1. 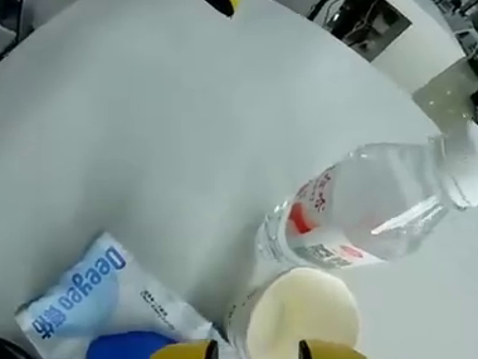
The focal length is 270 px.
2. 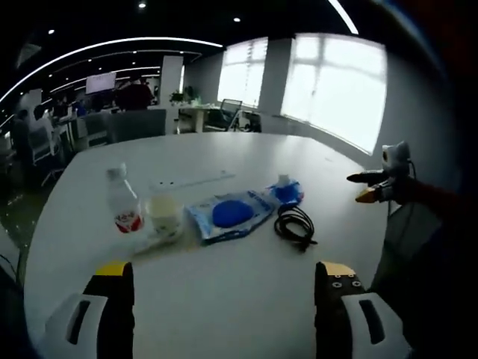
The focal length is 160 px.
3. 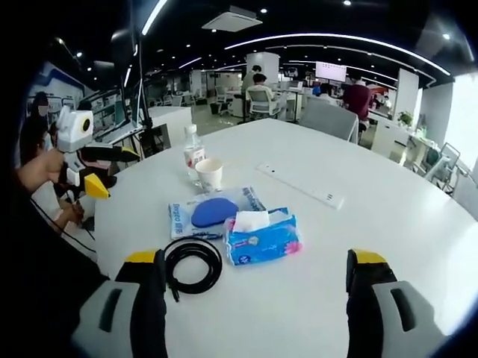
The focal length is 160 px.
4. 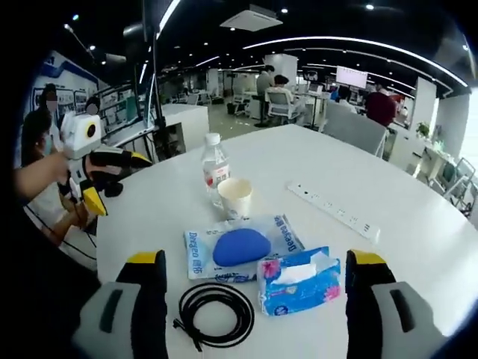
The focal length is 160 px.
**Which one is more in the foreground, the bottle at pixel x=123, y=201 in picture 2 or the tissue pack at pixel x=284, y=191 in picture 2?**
the bottle

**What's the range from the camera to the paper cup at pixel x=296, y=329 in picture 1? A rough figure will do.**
126 millimetres

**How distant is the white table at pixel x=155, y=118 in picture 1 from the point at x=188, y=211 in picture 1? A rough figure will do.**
95 millimetres

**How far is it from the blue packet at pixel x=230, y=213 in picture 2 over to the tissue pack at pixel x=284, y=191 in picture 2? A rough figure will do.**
192 millimetres

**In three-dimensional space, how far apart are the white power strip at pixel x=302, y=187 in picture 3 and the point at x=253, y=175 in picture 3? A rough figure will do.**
159 millimetres

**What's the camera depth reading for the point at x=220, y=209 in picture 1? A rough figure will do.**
222 millimetres

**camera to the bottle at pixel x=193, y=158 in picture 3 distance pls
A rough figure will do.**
407 millimetres

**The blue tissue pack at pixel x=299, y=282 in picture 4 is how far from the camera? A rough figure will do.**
195 millimetres

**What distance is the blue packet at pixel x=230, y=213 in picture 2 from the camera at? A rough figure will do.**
383 millimetres

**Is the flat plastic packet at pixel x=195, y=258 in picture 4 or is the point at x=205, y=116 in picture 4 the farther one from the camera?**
the point at x=205, y=116 in picture 4

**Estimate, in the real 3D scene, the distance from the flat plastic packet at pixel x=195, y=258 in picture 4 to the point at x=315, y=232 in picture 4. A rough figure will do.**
257 millimetres

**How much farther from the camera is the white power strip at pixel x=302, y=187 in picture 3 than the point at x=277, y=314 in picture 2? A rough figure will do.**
252 millimetres

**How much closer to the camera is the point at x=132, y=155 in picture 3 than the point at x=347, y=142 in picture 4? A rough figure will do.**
616 millimetres

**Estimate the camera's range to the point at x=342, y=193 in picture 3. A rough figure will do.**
431 millimetres

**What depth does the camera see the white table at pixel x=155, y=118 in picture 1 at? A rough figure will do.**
238 millimetres

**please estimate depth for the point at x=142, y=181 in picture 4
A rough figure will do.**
498 millimetres

